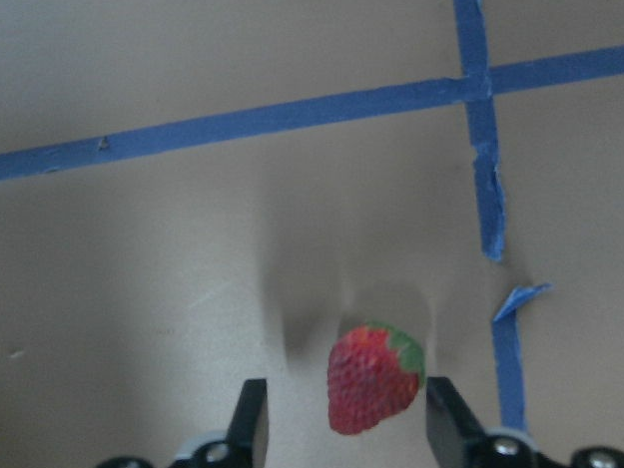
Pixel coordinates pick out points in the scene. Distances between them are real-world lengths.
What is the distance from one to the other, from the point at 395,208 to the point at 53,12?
14.5 cm

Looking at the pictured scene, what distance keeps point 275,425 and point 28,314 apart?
0.10m

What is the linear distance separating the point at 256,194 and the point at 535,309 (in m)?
0.11

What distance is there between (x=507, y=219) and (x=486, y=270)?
0.066 ft

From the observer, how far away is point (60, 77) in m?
0.17

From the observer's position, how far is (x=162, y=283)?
17.5 centimetres

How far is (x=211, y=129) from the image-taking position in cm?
17.0

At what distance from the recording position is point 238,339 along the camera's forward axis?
0.574ft

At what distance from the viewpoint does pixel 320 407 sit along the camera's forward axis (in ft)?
0.57

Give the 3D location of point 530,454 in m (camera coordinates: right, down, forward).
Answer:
(0.051, 0.051, 0.107)

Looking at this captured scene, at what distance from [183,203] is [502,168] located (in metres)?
0.12

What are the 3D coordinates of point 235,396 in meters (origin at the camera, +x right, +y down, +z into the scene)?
(-0.029, 0.062, 0.176)

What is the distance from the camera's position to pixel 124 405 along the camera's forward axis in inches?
7.04

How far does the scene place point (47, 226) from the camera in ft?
0.57

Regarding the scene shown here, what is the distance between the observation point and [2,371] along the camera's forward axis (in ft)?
0.59

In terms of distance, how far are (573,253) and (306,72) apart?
0.12 m

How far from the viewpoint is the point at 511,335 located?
17.0 centimetres

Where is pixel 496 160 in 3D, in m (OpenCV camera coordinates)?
(0.066, -0.026, 0.166)
